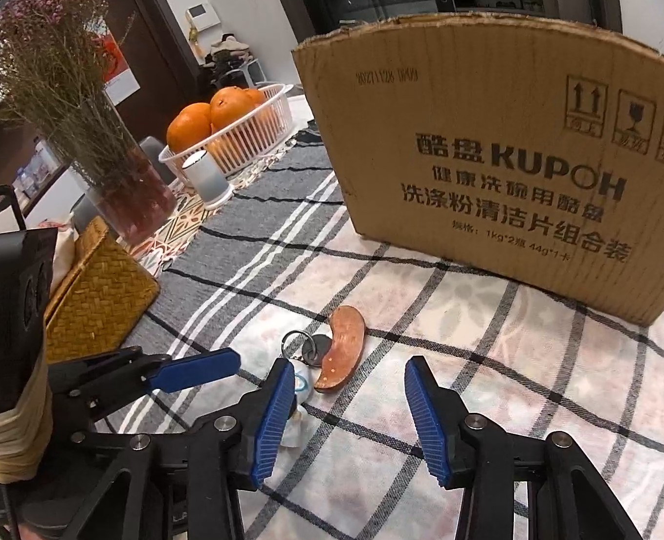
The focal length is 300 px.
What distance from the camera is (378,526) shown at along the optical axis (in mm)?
107

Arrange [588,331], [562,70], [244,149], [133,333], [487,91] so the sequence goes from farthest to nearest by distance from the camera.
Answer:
[244,149], [133,333], [588,331], [487,91], [562,70]

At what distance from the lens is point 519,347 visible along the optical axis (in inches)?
5.57

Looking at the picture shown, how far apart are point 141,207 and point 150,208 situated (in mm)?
15

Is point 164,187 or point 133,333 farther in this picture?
point 164,187

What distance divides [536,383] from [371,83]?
6.81 inches

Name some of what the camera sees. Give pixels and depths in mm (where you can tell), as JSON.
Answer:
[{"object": "woven basket", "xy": [95, 293], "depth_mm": 231}, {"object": "tag", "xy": [342, 347], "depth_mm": 170}, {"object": "doll", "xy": [301, 386]}]

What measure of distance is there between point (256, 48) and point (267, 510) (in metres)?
2.02

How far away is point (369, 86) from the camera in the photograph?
0.12 metres

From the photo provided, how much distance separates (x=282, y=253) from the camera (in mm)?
257

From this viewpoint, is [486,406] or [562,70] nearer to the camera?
[562,70]

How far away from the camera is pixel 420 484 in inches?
4.53

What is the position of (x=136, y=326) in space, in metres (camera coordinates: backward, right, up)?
(-0.274, -0.213, -0.058)

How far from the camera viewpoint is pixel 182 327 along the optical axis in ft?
0.81

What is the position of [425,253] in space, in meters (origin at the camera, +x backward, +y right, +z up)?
(-0.203, 0.065, 0.012)

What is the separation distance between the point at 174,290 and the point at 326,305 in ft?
0.59

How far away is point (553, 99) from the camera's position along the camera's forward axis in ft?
0.25

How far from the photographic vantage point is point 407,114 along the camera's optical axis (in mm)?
125
